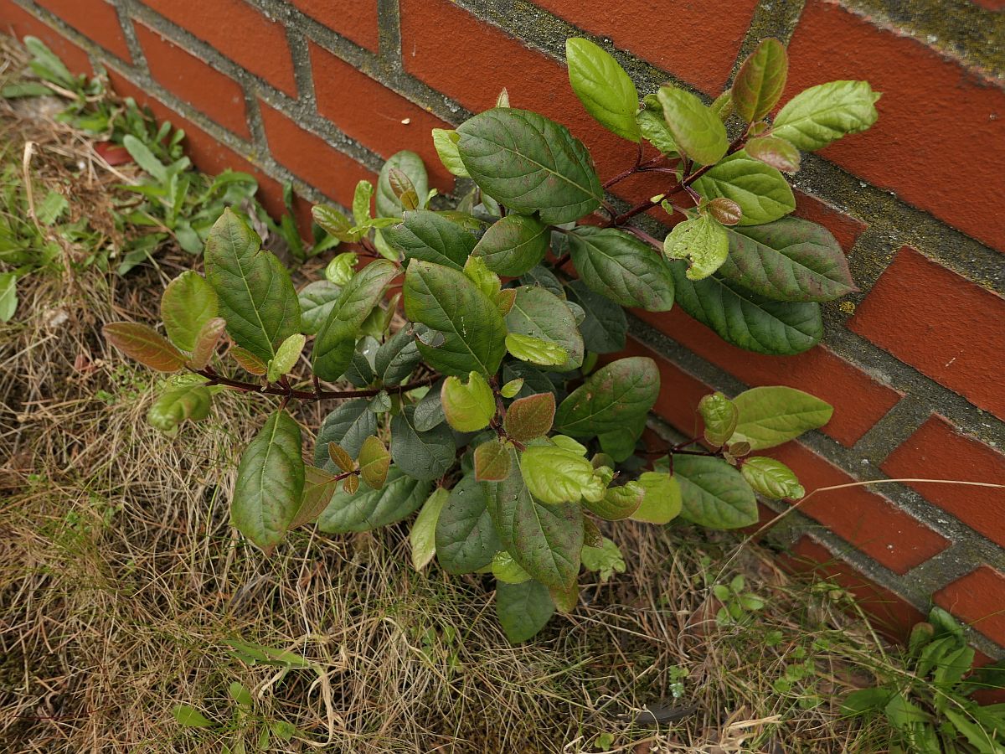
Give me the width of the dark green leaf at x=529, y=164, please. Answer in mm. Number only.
63
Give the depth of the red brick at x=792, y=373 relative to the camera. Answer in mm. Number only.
700
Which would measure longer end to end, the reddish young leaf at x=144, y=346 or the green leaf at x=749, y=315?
green leaf
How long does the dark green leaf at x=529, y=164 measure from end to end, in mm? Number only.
103
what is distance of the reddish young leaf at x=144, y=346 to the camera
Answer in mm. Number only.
549
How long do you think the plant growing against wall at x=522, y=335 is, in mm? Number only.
520
